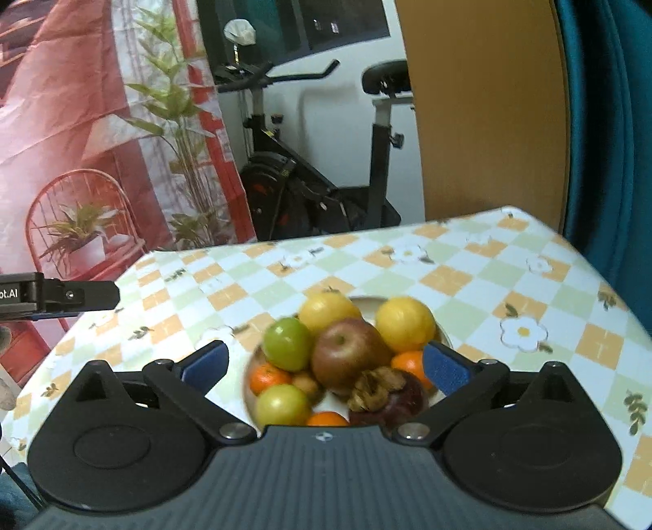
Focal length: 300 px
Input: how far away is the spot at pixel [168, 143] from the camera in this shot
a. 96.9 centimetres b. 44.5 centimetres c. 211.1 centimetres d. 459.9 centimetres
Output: a
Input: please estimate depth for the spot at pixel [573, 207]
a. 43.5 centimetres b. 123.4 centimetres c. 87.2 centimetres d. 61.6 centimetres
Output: a
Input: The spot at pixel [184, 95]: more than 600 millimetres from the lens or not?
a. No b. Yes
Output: b
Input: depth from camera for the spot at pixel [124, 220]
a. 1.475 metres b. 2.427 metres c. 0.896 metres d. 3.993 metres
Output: c
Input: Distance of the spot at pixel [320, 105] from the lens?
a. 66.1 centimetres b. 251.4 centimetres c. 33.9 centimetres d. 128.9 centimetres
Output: d
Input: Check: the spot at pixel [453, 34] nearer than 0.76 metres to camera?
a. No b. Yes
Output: b
